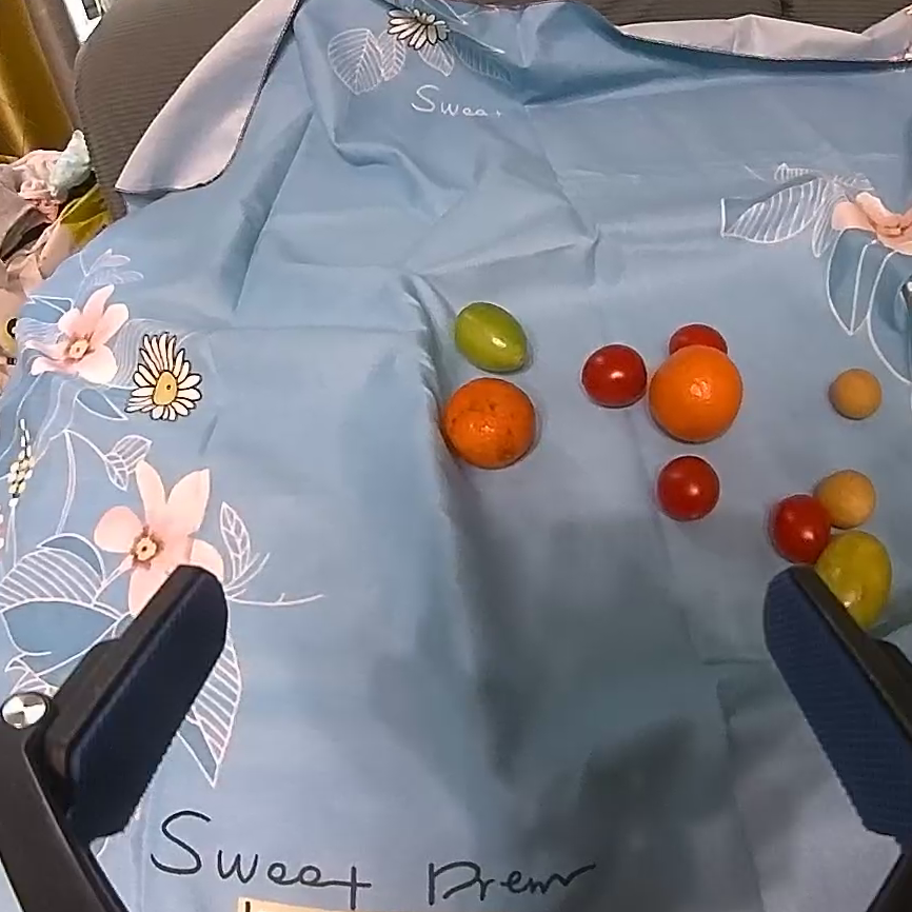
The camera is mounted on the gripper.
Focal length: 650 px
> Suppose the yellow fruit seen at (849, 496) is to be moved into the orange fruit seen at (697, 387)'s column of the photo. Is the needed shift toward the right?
no
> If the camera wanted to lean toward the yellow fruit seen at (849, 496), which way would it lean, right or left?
right
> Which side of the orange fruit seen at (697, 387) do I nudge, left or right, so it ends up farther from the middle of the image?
left
